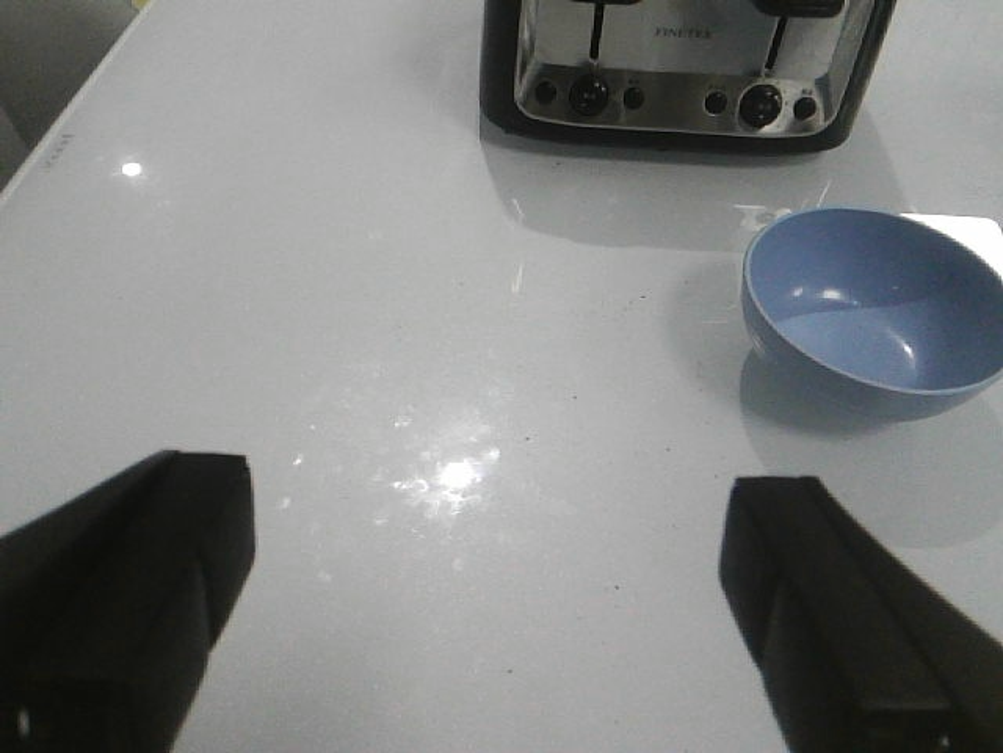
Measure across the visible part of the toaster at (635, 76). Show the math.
Actual span ≈ 25.8 cm
Endpoints: (481, 76), (869, 76)
Span in the image = 869 − 481 = 388 px
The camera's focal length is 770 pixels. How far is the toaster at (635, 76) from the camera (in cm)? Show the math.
Depth = focal length × actual span ÷ span in the image = 770 × 25.8 ÷ 388 = 51.2 cm
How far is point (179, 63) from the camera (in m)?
0.636
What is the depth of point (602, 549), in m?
0.356
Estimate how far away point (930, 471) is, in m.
0.390
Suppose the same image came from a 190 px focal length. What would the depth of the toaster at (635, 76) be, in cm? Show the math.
Depth = focal length × actual span ÷ span in the image = 190 × 25.8 ÷ 388 = 12.6 cm
